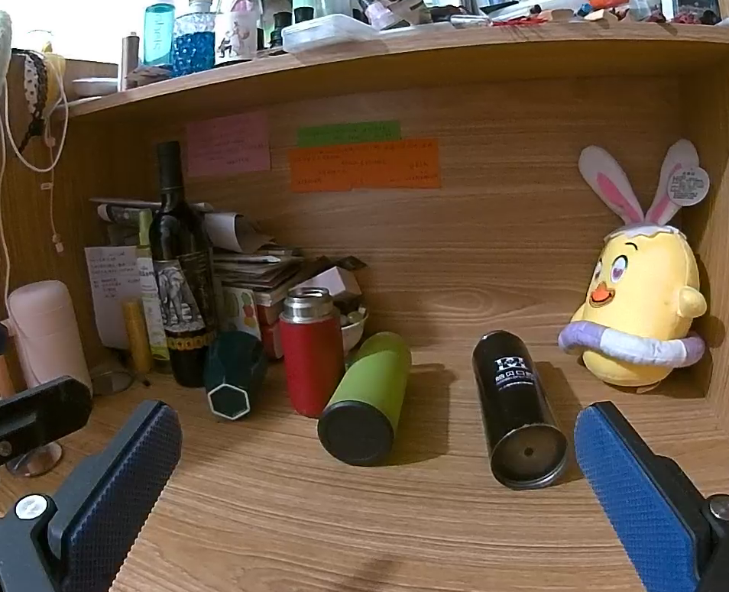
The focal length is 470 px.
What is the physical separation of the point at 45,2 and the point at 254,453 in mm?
1043

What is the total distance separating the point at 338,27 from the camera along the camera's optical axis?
1.092 ft

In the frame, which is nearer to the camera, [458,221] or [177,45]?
[177,45]

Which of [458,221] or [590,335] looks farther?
[458,221]

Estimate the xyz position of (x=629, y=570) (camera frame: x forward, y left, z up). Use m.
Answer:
(0.233, -0.170, -0.182)

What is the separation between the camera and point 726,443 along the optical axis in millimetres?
326

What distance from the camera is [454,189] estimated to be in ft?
1.90

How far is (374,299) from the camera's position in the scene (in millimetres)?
655

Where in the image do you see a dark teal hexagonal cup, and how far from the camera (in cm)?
(234,373), 46.7 cm

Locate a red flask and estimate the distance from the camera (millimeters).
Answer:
(310,350), 447 millimeters

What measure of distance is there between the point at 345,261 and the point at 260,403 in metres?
0.21

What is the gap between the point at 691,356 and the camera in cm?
37.5

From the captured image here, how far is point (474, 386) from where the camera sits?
514mm

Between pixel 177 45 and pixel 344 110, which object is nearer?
pixel 177 45

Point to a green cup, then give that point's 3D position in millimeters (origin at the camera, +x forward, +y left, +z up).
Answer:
(366,396), at (384, -1, -83)

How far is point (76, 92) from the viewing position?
1.569 feet

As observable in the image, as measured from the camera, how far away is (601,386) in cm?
47.0

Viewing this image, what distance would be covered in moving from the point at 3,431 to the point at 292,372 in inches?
14.18

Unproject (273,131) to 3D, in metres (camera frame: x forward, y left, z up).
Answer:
(0.625, 0.128, 0.229)

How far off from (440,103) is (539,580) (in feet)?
1.71

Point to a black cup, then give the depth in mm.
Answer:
(516, 408), 348 mm
